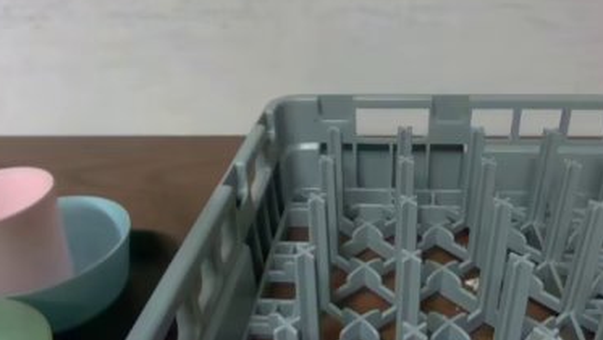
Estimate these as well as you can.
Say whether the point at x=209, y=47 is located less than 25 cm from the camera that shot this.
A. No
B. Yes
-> A. No
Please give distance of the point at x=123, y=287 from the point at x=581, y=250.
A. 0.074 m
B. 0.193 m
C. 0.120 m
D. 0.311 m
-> D. 0.311 m
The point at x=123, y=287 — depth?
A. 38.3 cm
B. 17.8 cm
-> A. 38.3 cm
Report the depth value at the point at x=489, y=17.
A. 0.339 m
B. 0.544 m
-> B. 0.544 m
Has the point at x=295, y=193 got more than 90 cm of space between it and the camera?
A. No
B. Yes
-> A. No
